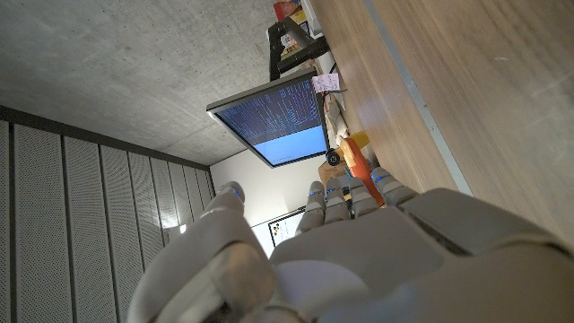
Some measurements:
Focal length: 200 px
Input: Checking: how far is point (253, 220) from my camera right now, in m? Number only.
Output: 2.375
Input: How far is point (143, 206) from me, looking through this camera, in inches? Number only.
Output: 62.4
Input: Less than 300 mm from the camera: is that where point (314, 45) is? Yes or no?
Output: no
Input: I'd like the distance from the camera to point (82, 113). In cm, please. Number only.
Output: 128.3
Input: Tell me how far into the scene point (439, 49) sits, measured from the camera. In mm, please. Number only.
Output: 177
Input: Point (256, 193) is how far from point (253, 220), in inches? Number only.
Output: 11.7
